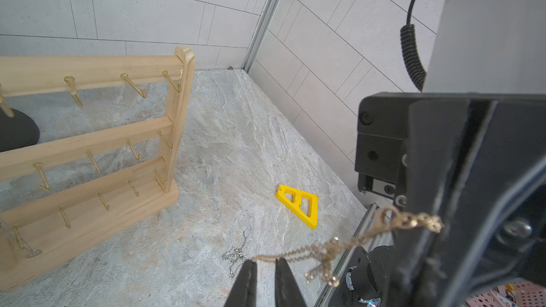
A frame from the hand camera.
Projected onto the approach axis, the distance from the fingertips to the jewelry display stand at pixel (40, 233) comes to 5.3 inches.
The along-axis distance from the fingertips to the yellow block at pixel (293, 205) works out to 13.3 inches.
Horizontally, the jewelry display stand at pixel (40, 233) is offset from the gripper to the left.
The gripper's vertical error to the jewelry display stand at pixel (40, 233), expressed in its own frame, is 5.1 inches down.
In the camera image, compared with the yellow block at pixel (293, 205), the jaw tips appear lower.
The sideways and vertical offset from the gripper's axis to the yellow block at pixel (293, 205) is 2.7 inches right and 10.2 inches down.
